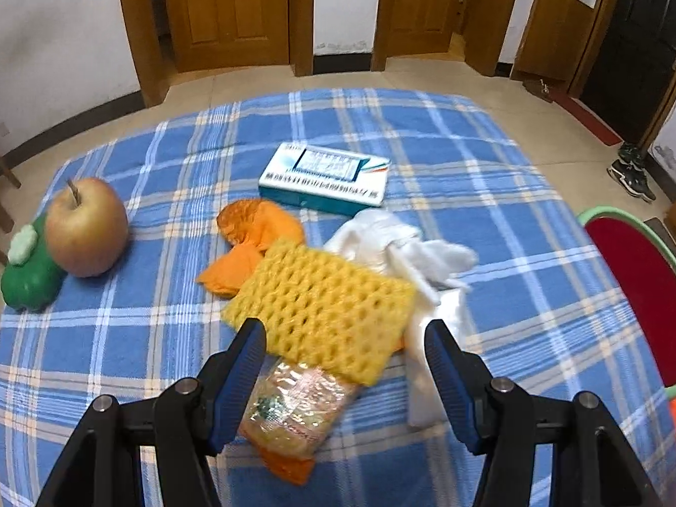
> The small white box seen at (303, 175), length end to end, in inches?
3.5 in
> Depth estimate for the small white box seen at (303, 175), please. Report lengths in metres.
0.217 m
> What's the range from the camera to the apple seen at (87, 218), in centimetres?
14.5 cm
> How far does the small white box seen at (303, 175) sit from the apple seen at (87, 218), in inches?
6.1 in
